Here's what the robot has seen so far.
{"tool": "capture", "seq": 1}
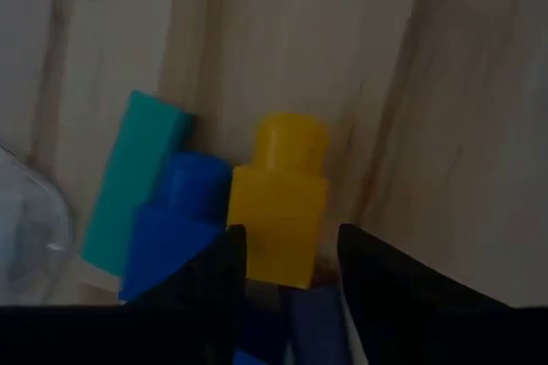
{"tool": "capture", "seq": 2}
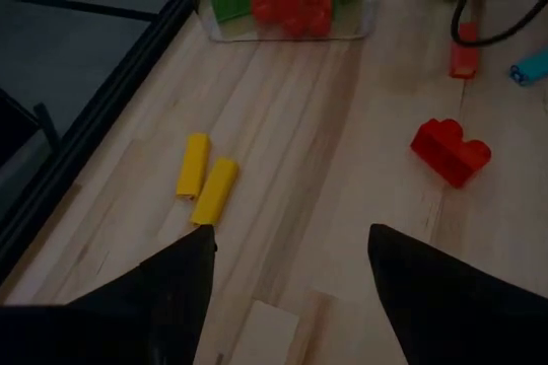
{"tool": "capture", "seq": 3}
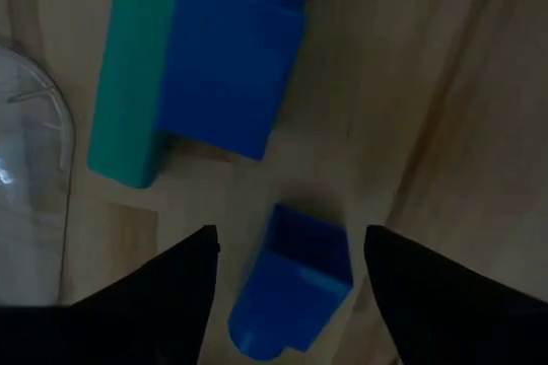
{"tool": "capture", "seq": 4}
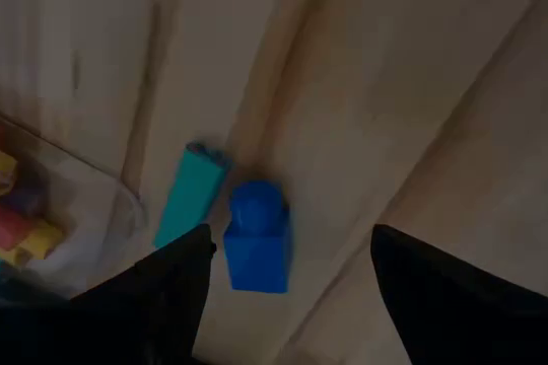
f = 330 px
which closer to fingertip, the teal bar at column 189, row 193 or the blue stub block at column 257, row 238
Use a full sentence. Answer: Of the blue stub block at column 257, row 238 and the teal bar at column 189, row 193, the fingertips are closer to the blue stub block.
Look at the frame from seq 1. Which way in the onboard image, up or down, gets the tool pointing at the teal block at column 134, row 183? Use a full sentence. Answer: For the fingers to point right at the teal block at column 134, row 183, the wrist-cam view says move up.
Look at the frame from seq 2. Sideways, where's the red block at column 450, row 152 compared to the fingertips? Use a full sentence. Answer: Measured sideways from the fingers, the position of the red block at column 450, row 152 is 15.5 centimetres right.
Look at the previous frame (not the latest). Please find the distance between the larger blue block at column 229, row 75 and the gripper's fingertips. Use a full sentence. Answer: The gap from the gripper tips to the larger blue block at column 229, row 75 is around 5.9 centimetres.
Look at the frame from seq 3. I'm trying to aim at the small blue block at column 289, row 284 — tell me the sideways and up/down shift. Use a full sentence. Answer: Lining up the fingers on the small blue block at column 289, row 284 means moving them 0.3 centimetres left and 0.8 centimetres down.
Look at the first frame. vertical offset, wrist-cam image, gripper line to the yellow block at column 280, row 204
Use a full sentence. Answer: In the wrist view, the vertical jog that puts the tool tip in line with the yellow block at column 280, row 204 is 1.3 centimetres up.
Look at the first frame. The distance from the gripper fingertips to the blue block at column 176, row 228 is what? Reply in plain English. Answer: Straight-line range from the fingertips to the blue block at column 176, row 228: 4.3 centimetres.
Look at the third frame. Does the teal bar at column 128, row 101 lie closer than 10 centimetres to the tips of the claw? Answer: Yes
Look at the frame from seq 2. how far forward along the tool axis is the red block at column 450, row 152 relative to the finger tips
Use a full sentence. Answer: The forward distance from the fingertips along the approach axis to the red block at column 450, row 152 is 19.2 centimetres.
